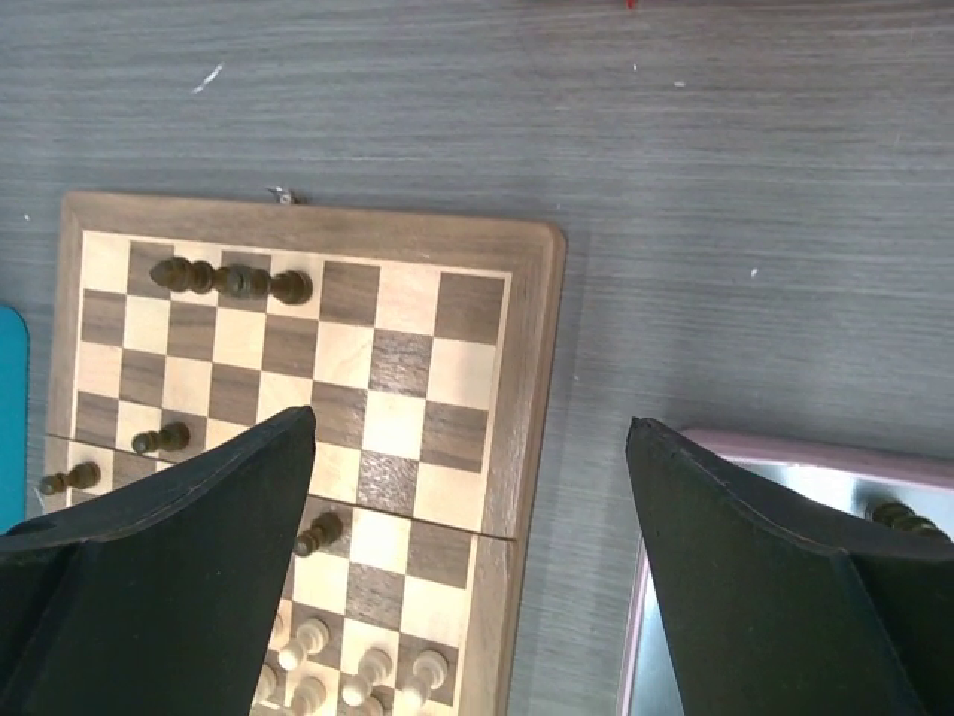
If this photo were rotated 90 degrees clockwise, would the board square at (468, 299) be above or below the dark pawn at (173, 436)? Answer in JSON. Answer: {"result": "below"}
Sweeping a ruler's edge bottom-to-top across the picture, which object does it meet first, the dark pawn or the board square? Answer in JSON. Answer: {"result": "the dark pawn"}
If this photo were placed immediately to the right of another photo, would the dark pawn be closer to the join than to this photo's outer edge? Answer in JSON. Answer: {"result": "yes"}
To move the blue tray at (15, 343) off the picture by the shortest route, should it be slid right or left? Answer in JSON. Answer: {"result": "left"}
